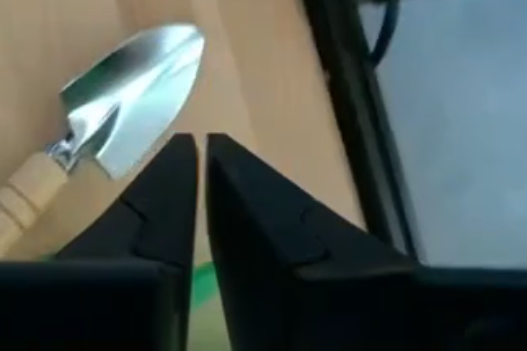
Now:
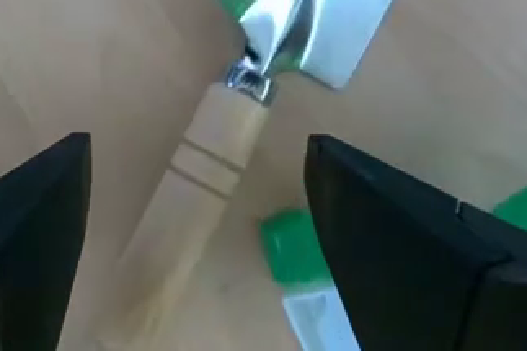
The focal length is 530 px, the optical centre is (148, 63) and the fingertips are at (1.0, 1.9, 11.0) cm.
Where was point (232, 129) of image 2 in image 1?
[42, 184]
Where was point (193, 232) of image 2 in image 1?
out of view
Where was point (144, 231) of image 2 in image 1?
out of view
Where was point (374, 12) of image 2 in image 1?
[150, 136]
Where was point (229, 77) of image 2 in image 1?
[50, 149]
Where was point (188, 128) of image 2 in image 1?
[12, 175]
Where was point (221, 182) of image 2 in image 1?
[24, 217]
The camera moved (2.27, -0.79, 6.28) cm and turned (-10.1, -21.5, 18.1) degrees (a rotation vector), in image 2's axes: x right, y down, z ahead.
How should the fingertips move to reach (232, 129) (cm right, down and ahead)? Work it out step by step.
Match in image 1: (42, 184)
Lens distortion: small
With the camera's turn undone = (42, 184) rotated by (10.1, 21.5, -18.1) degrees = (268, 84)
Shift in y = 84 − 129 = -45 px
Pixels from centre = 84 − 63 = 21 px
Depth = (focal length × move down − pixels from centre × move ahead) / shift = (530 × (-0.79) − 21 × 6.28) / (-45) = (-418.7 − 131.88) / (-45) = -550.58 / (-45) = 12.2 cm
Right of the camera = (x − centre x) × depth / focal length = (232 − 148) × 12.2 / 530 = 1.9 cm
Down from the camera = (y − centre y) × depth / focal length = (129 − 63) × 12.2 / 530 = 1.5 cm
Offset = (right, down, depth) − fingertips = (1.9, 1.5, 12.2) − (1.0, 1.9, 11.0) = (0.9, -0.4, 1.2) cm
Between the fingers? maybe
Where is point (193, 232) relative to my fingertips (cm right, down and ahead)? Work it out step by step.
Match in image 1: out of view, so can't triangulate
Depth ≈ 12.7 cm
Right of the camera = (x − centre x) × depth / focal length = (193 − 148) × 12.7 / 530 = 1.1 cm
Down from the camera = (y − centre y) × depth / focal length = (232 − 63) × 12.7 / 530 = 4.0 cm
Offset = (right, down, depth) − fingertips = (1.1, 4.0, 12.7) − (1.0, 1.9, 11.0) = (0.1, 2.1, 1.7) cm
Between the fingers? no
